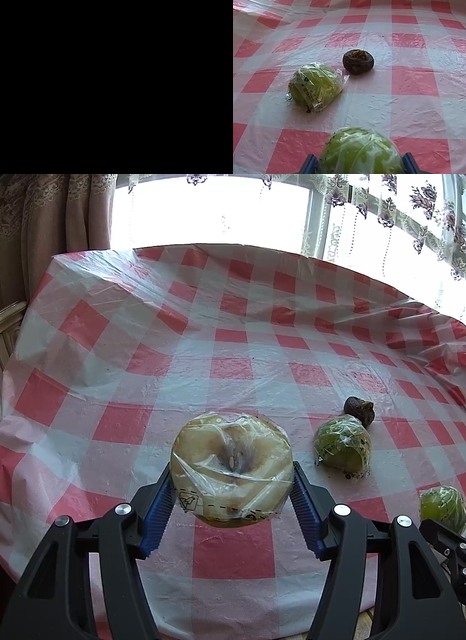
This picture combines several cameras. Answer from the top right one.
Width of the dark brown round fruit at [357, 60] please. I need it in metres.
0.04

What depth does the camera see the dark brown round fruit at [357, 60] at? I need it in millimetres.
223

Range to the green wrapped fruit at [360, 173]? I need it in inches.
4

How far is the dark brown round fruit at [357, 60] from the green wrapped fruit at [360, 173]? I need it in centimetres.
16

